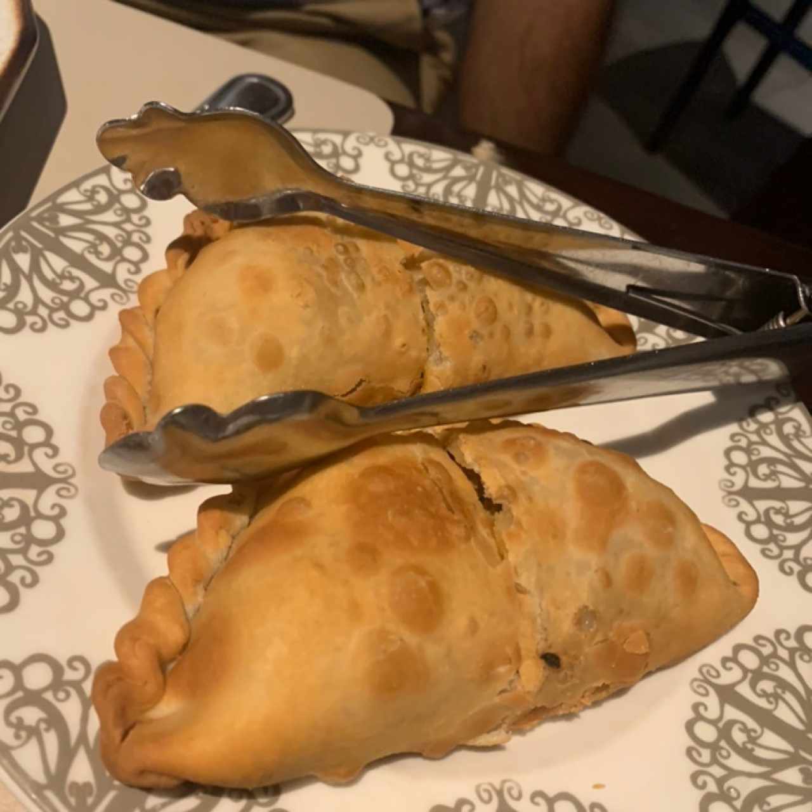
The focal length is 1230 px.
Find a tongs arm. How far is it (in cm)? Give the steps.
Location: (573, 261)
Edge pixels: (211, 209), (808, 314)
Apparent size = sqrt((808 - 211)**2 + (314 - 209)**2) = 606 px
Physical size ~ 15.3 cm
Depth = focal length * physical size / apparent size = 1230 * 15.3 / 606 = 31.1 cm
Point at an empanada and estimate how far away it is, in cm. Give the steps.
Location: (409, 608)
Edge pixels: (92, 695), (711, 530)
Apparent size = sqrt((711 - 92)**2 + (695 - 530)**2) = 641 px
Physical size ~ 13.4 cm
Depth = focal length * physical size / apparent size = 1230 * 13.4 / 641 = 25.7 cm
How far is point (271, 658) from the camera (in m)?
0.244
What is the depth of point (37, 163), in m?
0.345
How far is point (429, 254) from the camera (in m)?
0.301
